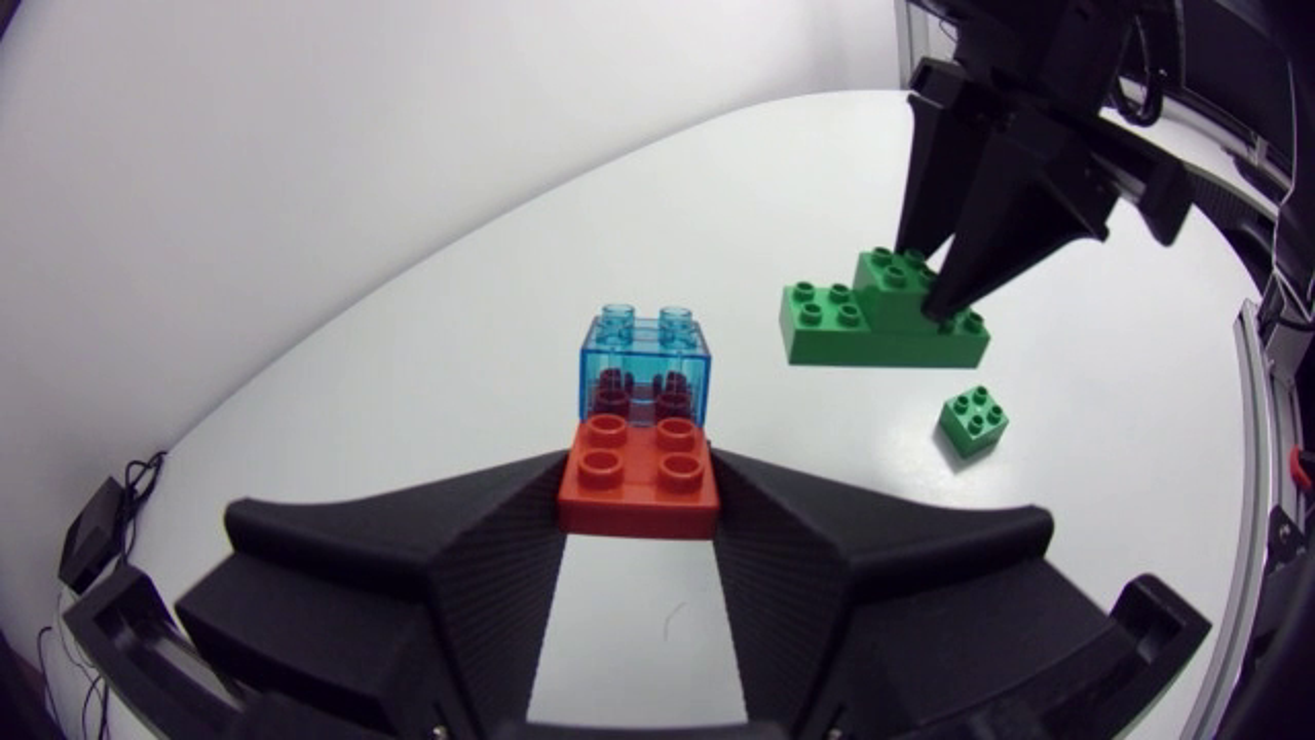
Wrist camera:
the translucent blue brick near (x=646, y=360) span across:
31 millimetres
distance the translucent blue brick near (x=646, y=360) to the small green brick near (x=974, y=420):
215 millimetres
